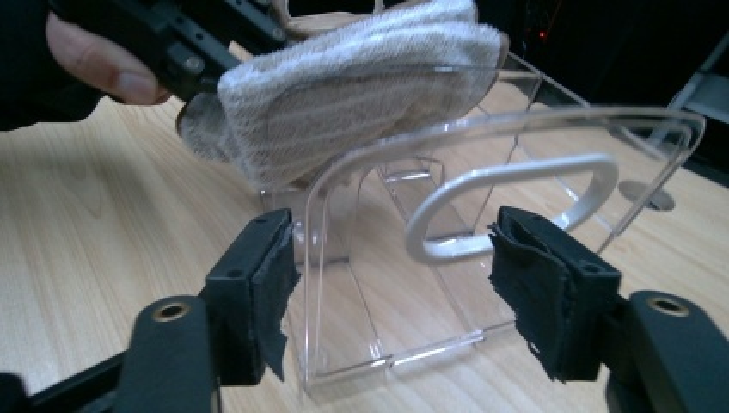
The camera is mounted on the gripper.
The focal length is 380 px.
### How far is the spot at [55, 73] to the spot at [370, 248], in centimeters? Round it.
Close to 20 centimeters.

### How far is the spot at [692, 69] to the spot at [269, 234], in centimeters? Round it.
Close to 209 centimeters.

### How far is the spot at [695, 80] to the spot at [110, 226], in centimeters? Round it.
Close to 202 centimeters.

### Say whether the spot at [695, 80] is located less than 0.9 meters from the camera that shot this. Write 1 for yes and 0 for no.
0

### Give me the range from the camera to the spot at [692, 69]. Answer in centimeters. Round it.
Approximately 154 centimeters.

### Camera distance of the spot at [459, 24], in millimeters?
172 millimeters or so.

